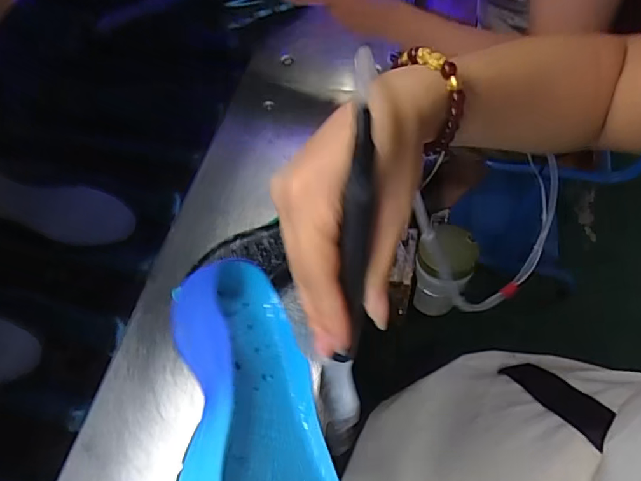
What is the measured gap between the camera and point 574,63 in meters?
0.282

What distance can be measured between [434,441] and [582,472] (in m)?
0.140

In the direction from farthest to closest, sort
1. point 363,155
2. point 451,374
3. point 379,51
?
point 379,51, point 451,374, point 363,155

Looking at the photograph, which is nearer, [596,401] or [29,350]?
[596,401]

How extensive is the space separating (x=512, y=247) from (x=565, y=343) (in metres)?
0.268

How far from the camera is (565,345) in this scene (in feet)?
3.836

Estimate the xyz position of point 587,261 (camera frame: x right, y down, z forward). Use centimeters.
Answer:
(77.5, 6.0, 141.0)

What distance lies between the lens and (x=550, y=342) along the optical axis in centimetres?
117.6

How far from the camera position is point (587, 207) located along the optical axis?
4.826ft

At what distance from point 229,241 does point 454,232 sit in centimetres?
27.1

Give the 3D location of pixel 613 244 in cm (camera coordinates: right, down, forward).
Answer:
(84.2, 1.2, 139.7)

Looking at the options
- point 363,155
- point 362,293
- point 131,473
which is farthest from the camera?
point 131,473

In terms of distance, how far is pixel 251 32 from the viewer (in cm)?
70.5

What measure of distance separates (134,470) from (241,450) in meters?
0.273

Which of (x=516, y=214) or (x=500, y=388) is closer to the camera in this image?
(x=500, y=388)

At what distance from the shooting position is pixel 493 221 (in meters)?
1.085

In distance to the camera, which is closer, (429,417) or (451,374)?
(429,417)

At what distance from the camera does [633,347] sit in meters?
1.130

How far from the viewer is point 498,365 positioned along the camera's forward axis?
1.666ft

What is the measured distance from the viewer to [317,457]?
0.280 meters

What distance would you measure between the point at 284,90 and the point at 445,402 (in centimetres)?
53.5

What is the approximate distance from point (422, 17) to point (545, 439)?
20.57 inches

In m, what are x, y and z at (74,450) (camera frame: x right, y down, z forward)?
(-0.239, 0.204, 0.472)
